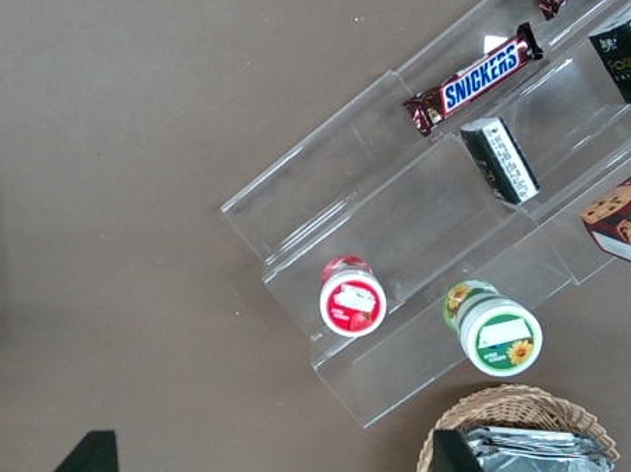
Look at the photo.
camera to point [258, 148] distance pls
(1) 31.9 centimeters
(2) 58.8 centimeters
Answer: 2
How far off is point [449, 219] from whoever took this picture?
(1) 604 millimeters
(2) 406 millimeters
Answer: 1
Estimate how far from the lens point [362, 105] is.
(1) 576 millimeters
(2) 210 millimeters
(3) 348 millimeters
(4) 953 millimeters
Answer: 1
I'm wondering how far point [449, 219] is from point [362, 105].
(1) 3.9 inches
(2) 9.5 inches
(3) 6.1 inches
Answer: 3
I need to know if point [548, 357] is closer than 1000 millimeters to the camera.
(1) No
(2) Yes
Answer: 2
